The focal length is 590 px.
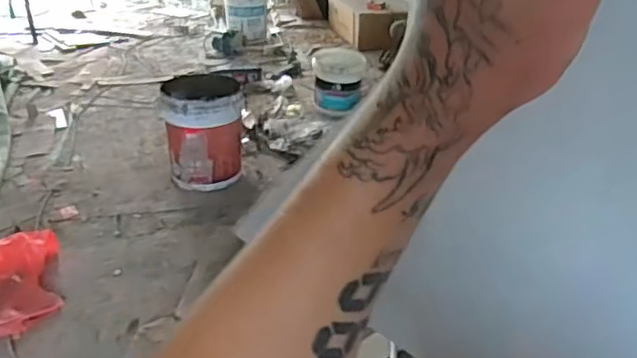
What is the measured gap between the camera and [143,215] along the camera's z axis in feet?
6.789

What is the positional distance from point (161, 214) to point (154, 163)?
42.8cm

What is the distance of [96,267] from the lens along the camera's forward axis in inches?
70.67

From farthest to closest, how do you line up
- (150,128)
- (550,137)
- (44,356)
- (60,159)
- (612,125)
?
(150,128) → (60,159) → (44,356) → (550,137) → (612,125)

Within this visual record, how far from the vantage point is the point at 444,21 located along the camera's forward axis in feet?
0.684

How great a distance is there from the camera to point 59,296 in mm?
1672

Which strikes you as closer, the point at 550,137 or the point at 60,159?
the point at 550,137

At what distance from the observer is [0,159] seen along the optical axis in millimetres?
2301

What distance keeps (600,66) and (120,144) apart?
2286mm

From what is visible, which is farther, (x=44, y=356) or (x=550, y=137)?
(x=44, y=356)

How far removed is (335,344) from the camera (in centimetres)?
26.8

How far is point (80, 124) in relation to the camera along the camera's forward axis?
8.768ft

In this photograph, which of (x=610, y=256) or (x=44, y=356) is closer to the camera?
(x=610, y=256)

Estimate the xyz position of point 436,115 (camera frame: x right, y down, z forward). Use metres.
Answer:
(0.046, -0.025, 0.222)

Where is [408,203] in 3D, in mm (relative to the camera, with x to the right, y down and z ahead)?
(38, 9, 241)

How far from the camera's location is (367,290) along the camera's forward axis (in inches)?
10.49

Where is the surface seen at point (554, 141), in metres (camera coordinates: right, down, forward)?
(0.256, -0.042, 0.616)

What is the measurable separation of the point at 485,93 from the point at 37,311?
1666 mm

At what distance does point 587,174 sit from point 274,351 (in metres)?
0.457

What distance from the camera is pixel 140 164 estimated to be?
241.4 cm

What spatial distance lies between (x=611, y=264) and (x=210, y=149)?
5.637 feet

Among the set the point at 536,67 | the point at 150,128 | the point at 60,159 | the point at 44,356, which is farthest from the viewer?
the point at 150,128

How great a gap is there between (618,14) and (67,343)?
4.815 feet
